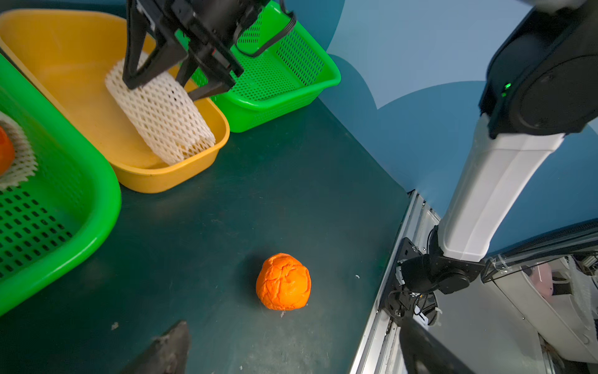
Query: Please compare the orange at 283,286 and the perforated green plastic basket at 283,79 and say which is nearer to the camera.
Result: The orange.
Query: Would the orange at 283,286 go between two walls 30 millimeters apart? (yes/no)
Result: No.
